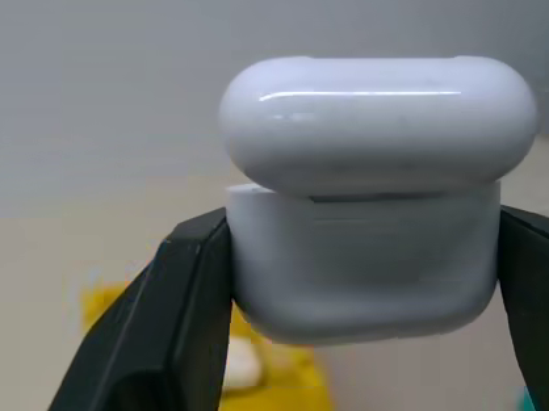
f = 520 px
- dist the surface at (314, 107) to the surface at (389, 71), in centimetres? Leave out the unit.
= 1.3
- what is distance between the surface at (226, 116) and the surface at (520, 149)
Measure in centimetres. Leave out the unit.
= 4.4
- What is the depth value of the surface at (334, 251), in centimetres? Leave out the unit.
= 8.5
